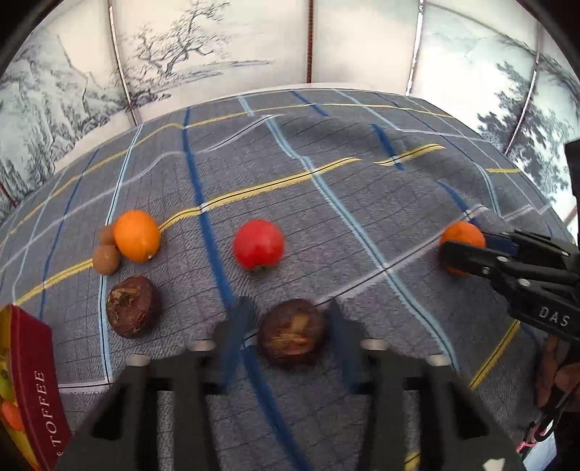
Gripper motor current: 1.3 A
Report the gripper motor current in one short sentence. The gripper motor current is 1.3 A.
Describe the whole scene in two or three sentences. Several small round items, coloured red, orange, brown and dark purple-brown, are spread over a grey cloth with blue, yellow and white stripes. A dark gripper reaches in from the bottom, and another dark device at the right is holding an orange item. A dark red box stands at the left edge, and pale panels with tree drawings form the background.
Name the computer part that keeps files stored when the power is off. The storage drive, such as an SSD
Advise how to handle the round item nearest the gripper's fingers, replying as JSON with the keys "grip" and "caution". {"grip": "close both fingers evenly around its sides", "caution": "use light force so it is not crushed and does not roll away"}
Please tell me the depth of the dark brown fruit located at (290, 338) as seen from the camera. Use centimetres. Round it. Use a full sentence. Judging by eye, the dark brown fruit located at (290, 338) is 10 centimetres from the camera.
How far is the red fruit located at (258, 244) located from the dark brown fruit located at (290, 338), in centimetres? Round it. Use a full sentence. In the real scene, the red fruit located at (258, 244) and the dark brown fruit located at (290, 338) are separated by 6 centimetres, point to point.
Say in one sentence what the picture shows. The picture shows a robot-style gripper over a striped grey cloth scattered with small round, fruit-like items.
